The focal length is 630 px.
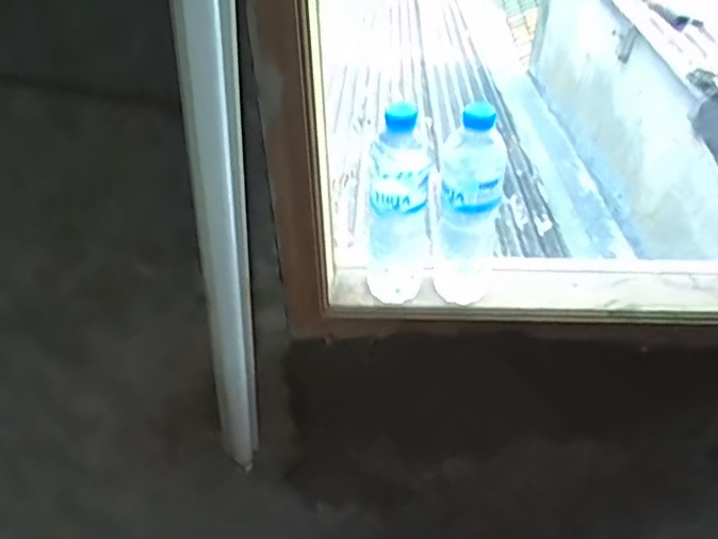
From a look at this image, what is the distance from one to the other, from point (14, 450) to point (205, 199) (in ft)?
2.127

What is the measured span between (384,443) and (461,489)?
166 millimetres

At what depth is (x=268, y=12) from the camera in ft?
1.615

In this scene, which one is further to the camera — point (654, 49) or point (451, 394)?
point (654, 49)

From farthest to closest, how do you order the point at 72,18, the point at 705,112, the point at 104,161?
the point at 705,112, the point at 104,161, the point at 72,18

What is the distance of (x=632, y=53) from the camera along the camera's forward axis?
1.919m

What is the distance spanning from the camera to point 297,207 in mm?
621

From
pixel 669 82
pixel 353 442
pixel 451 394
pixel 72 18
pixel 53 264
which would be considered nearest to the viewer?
pixel 72 18

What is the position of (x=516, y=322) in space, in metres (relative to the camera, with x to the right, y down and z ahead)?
(0.177, 0.059, 0.708)

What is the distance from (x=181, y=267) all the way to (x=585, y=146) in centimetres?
196.8

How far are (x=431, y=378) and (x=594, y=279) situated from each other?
22.8cm

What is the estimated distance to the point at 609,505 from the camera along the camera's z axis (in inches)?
38.98

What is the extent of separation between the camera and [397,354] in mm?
773

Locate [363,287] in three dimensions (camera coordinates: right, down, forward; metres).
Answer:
(0.006, 0.021, 0.739)

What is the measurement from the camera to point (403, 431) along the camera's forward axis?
889 millimetres

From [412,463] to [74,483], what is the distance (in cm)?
57.7

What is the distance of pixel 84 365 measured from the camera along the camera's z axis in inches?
31.87

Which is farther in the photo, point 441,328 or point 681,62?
point 681,62

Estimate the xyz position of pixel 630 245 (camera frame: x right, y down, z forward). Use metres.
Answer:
(0.837, -0.074, 1.944)

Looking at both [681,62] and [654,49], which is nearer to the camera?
[681,62]

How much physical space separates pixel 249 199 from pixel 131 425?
48.1 centimetres

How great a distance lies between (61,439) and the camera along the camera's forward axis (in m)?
0.943

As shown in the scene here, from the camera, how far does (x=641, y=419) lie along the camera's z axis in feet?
2.727
